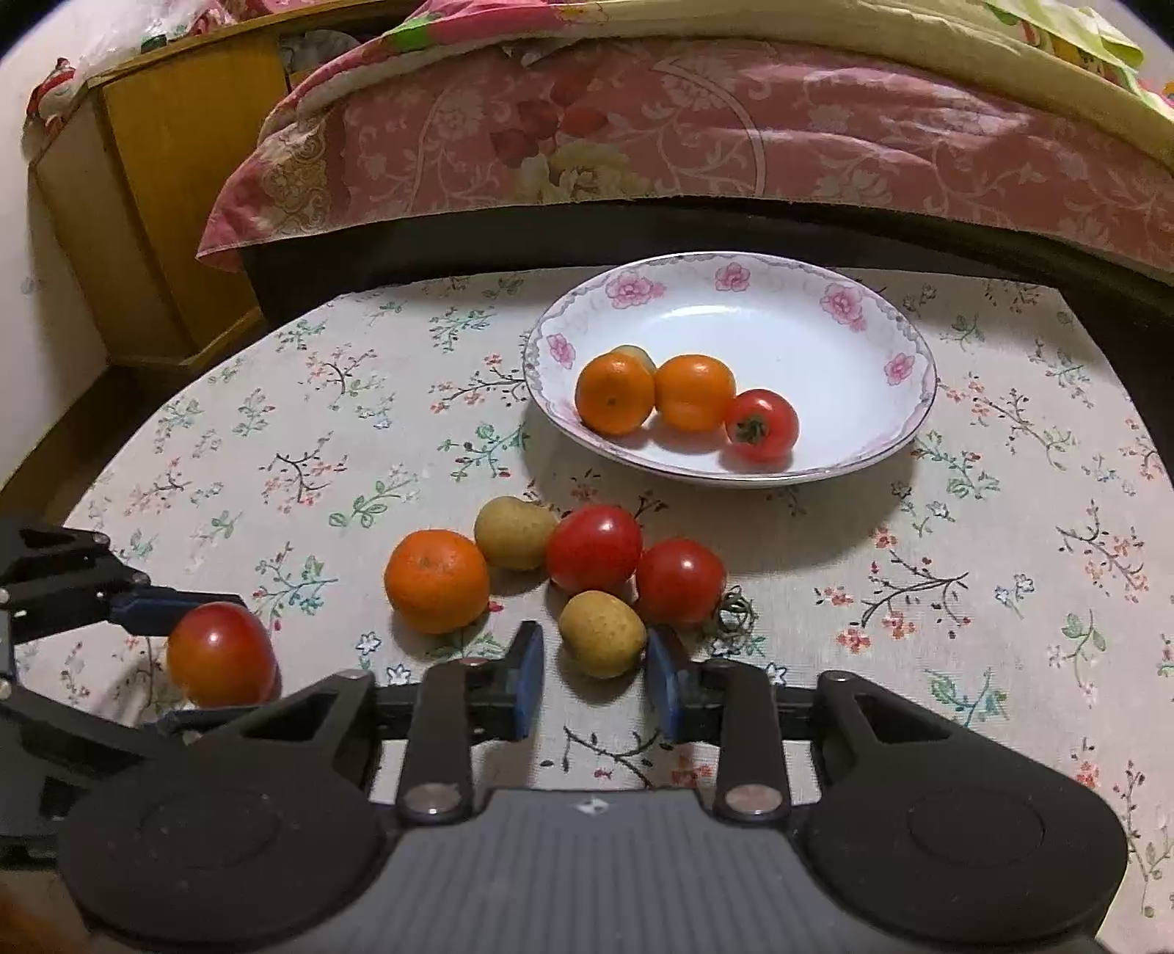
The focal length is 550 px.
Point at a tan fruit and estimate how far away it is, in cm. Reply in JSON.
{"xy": [605, 637], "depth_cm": 13.9}
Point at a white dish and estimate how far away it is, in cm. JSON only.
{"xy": [805, 332], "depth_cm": 26.1}
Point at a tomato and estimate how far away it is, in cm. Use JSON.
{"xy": [221, 660], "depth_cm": 14.4}
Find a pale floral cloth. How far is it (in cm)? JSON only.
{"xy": [992, 571], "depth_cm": 16.6}
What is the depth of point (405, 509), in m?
0.225
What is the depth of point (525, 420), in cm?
25.6
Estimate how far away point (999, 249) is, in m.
0.236
